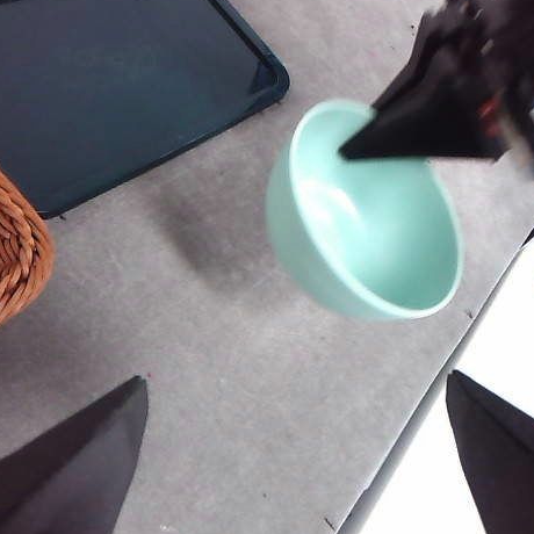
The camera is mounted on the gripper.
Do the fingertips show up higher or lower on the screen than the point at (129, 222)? Lower
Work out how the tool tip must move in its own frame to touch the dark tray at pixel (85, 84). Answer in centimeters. 15.0 centimeters to the left, 5.8 centimeters up, 28.3 centimeters forward
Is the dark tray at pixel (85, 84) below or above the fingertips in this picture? Above
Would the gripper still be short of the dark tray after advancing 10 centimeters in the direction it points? Yes
